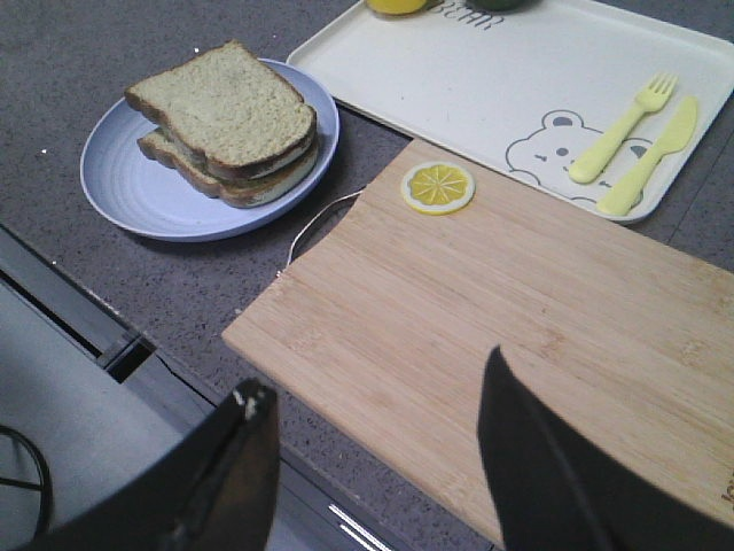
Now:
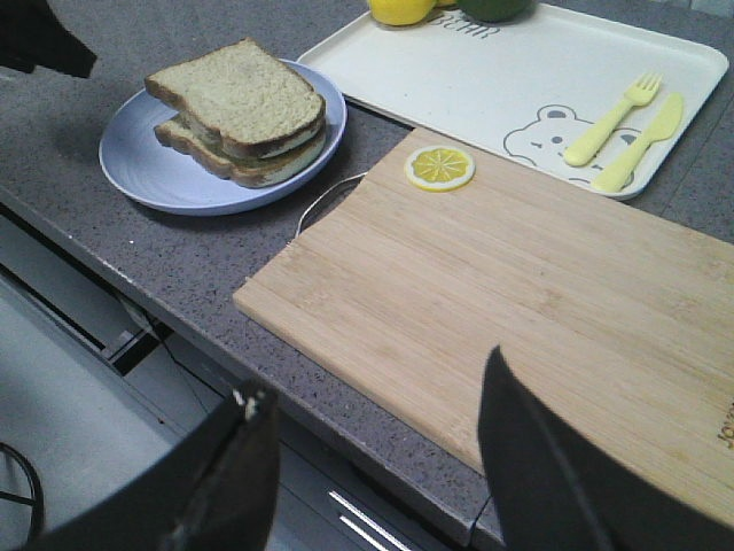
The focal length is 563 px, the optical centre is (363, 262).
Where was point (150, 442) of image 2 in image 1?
[155, 426]
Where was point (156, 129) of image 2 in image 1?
[140, 141]
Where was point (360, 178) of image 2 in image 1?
[354, 198]
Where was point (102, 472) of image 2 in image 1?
[109, 455]
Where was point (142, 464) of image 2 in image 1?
[148, 447]
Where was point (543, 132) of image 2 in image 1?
[547, 142]
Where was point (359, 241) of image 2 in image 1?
[353, 272]
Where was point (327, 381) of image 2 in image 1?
[320, 427]
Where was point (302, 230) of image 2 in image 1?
[293, 258]
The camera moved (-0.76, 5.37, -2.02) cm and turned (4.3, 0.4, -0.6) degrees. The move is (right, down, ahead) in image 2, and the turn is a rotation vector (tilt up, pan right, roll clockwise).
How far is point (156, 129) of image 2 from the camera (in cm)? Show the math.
Match in image 1: (140, 141)
Lens distortion: small
Without the rotation = (140, 141) rotated by (-4.3, -0.4, 0.6) degrees = (139, 182)
Shift in y = 182 - 129 = 53 px
Pixels from centre = 182 - 262 = -80 px
Depth = (focal length * move down - pixels from centre * move ahead) / shift = (563 * 5.37 - (-80) * (-2.02)) / 53 = (3023.31 - 161.6) / 53 = 2861.71 / 53 = 54.0 cm
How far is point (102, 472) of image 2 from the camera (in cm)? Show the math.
Match in image 1: (109, 455)
Lens distortion: small
Without the rotation = (109, 455) rotated by (-4.3, -0.4, 0.6) degrees = (94, 501)
Shift in y = 501 - 472 = 29 px
Pixels from centre = 501 - 262 = 239 px
Depth = (focal length * move down - pixels from centre * move ahead) / shift = (563 * 5.37 - 239 * (-2.02)) / 29 = (3023.31 - (-482.78)) / 29 = 3506.09 / 29 = 120.9 cm
